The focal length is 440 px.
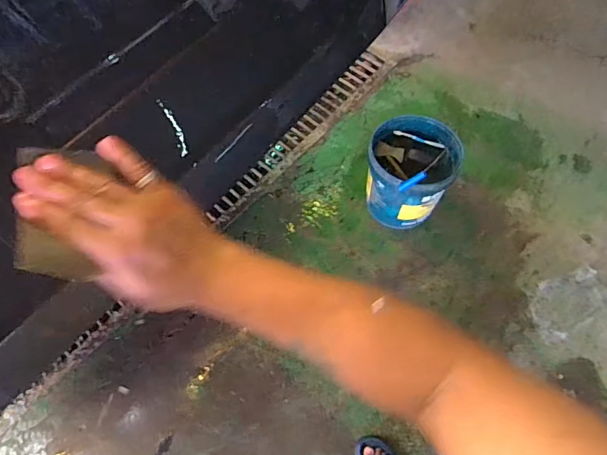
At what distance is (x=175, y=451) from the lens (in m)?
1.36

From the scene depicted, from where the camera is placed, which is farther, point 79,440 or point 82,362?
point 82,362

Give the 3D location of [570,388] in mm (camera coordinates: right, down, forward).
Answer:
(863, 522, 1444)

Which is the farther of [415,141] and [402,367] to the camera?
[415,141]

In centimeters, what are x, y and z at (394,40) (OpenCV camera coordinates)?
(48.6, -100.2, 235.1)

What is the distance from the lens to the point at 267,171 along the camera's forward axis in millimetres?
1932

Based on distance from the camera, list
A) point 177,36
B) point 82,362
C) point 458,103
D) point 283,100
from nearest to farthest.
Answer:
point 177,36, point 283,100, point 82,362, point 458,103

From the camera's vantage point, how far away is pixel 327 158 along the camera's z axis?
75.23 inches

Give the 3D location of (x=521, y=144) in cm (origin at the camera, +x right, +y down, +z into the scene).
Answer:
(92.8, -35.5, 189.2)

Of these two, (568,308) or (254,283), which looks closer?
(254,283)

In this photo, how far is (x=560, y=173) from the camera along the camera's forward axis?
194.0 centimetres

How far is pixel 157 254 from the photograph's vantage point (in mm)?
351

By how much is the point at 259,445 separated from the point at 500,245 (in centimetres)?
109.4

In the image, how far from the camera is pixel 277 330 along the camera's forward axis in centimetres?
38.5

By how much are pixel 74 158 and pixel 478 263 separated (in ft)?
4.97

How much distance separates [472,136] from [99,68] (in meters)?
1.88

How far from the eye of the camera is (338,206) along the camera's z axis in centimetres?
182.1

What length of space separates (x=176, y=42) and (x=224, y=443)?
129.2 cm

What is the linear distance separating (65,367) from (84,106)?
144.6cm

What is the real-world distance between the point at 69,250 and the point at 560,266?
5.985 ft

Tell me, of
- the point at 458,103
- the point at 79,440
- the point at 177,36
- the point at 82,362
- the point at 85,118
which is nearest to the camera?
the point at 85,118

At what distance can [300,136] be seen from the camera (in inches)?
78.03

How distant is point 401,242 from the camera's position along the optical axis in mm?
1680
